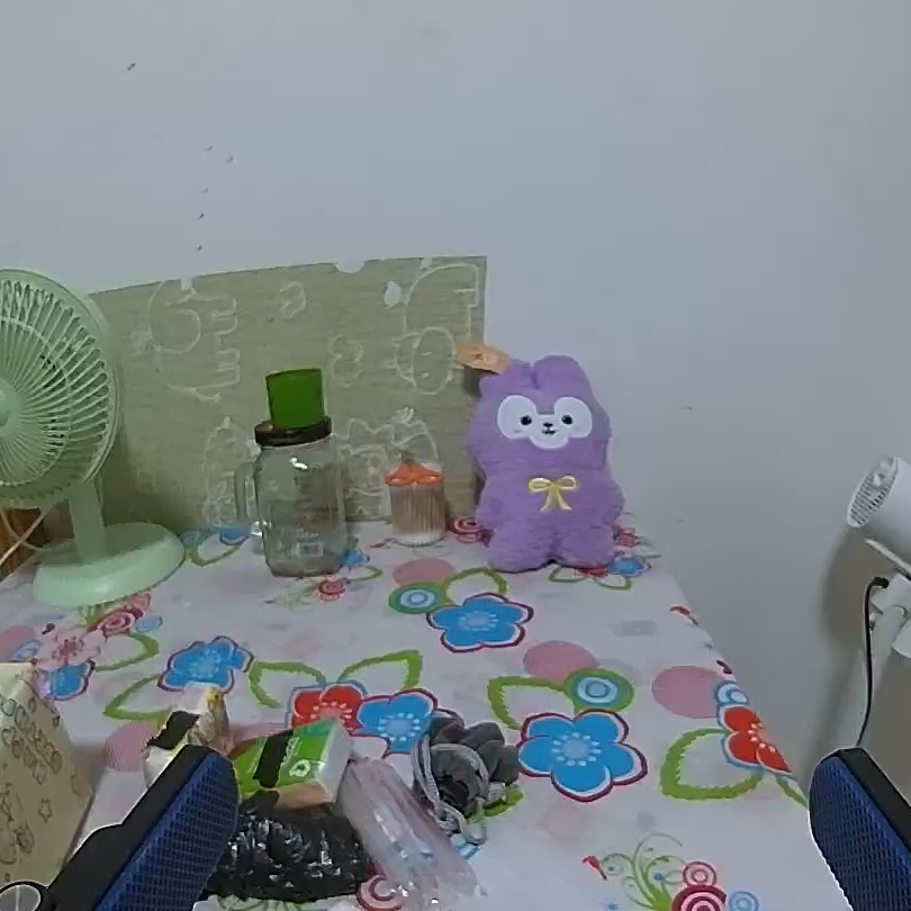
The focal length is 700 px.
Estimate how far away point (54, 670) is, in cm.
47.0
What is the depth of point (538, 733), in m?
0.42
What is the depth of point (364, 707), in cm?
44.6
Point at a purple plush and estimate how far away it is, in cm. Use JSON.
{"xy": [537, 438], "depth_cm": 63.5}
